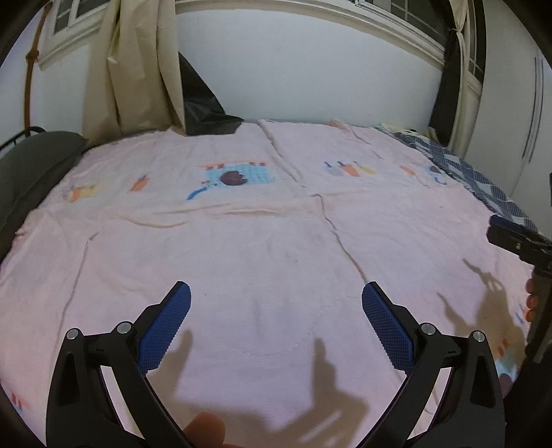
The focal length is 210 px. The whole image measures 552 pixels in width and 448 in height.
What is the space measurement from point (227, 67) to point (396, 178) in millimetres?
662

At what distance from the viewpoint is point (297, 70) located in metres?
0.651

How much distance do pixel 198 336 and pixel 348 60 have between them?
3.203ft

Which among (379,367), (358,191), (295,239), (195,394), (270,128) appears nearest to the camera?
(195,394)

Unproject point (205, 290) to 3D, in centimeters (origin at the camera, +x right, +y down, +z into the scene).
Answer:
(-6.5, 6.2, 18.4)

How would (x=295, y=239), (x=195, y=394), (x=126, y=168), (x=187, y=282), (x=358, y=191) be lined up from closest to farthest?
(x=195, y=394), (x=187, y=282), (x=295, y=239), (x=358, y=191), (x=126, y=168)

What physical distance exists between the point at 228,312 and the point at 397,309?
13.7cm

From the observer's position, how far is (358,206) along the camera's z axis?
1.007 ft

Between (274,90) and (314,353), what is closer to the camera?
(314,353)

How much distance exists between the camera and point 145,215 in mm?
261

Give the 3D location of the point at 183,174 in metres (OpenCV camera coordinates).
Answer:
(-0.169, -0.092, 0.361)

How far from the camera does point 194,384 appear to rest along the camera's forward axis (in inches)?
4.55

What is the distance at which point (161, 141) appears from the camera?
0.516 meters

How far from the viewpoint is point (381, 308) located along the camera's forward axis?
8.2cm

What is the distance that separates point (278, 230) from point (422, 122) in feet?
3.880

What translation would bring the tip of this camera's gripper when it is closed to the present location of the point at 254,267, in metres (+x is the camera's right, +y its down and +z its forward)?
(-0.021, 0.009, 0.079)

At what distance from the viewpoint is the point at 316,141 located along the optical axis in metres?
0.542

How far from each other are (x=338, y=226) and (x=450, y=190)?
16.17 inches

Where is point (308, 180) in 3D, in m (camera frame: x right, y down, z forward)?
(0.057, -0.076, 0.357)

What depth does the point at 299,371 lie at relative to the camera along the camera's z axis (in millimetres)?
131

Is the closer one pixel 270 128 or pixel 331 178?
pixel 331 178

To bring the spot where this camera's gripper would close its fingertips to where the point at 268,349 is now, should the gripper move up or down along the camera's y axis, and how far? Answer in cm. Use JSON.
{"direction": "down", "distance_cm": 6.3}

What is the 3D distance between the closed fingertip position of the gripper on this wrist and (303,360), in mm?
74

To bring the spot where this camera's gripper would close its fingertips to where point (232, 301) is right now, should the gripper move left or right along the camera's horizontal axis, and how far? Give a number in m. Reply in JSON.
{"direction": "left", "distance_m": 0.037}

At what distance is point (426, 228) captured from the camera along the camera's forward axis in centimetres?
27.6

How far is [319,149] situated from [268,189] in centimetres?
24.0
